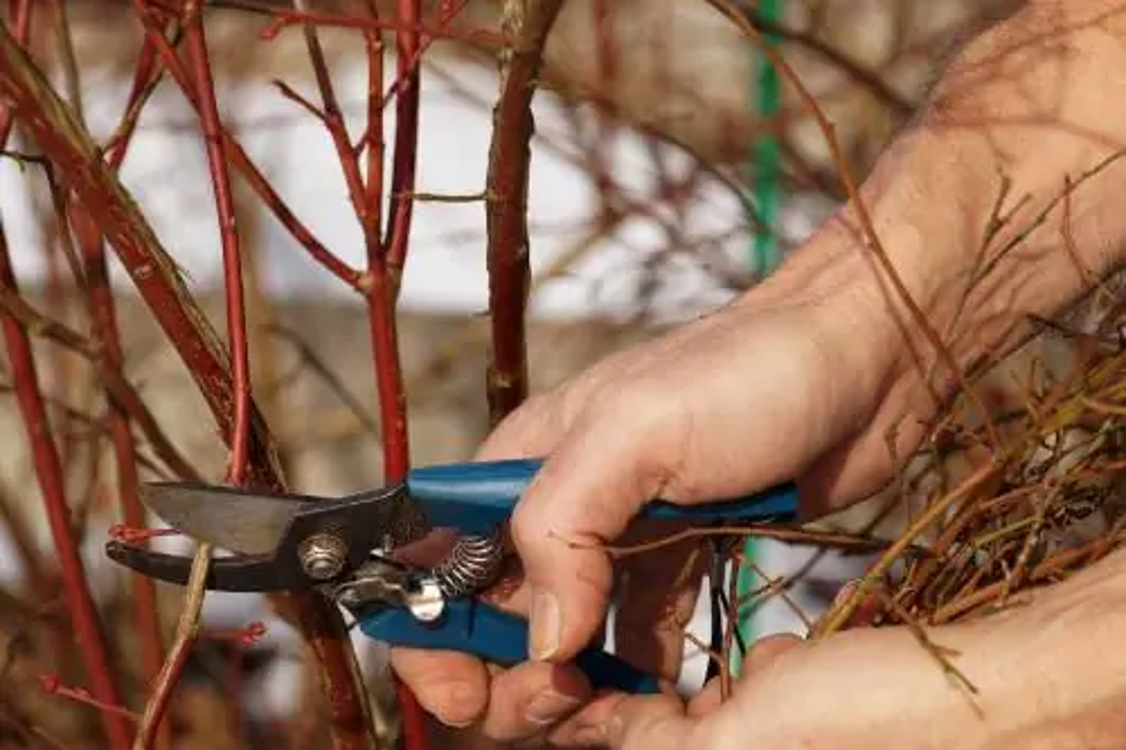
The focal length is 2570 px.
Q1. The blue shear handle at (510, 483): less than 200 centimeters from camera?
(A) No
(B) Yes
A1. (B) Yes

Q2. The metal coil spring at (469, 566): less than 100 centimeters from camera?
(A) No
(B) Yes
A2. (B) Yes

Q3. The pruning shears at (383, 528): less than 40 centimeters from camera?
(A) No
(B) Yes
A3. (A) No

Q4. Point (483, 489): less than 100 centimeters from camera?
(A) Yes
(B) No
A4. (A) Yes

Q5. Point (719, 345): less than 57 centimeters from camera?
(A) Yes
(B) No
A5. (B) No

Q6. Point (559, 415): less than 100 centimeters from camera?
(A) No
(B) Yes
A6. (B) Yes

